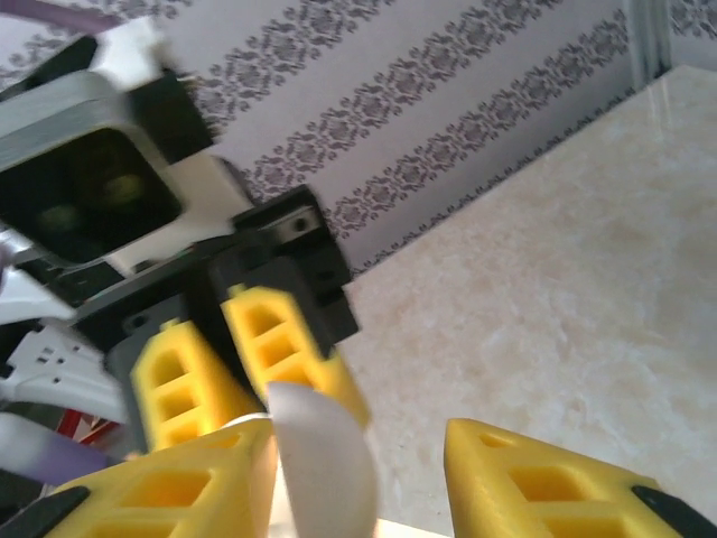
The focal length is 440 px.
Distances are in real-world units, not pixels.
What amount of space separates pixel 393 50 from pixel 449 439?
63.5 cm

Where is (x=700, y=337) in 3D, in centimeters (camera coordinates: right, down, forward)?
(32.5, 6.1, 41.4)

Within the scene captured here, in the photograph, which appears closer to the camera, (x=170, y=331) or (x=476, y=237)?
(x=170, y=331)

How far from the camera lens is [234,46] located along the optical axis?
0.567 metres

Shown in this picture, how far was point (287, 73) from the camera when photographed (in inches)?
23.66

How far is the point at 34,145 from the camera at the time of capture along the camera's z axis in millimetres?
101

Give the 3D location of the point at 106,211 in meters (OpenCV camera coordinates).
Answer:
(-0.070, -0.017, 0.122)

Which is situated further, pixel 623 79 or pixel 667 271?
pixel 623 79

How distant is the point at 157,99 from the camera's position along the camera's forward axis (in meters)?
0.117

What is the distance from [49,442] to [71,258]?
751mm

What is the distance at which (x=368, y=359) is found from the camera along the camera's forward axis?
0.618 meters

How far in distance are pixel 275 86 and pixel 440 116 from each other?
0.259 metres

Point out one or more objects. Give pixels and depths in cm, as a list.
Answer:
- lid [319,460]: 9.2 cm

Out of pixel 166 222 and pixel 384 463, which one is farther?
pixel 384 463

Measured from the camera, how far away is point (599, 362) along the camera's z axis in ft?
1.473

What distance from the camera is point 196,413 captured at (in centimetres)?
12.3

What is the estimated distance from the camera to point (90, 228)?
124 mm

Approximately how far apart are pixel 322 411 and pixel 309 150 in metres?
0.618
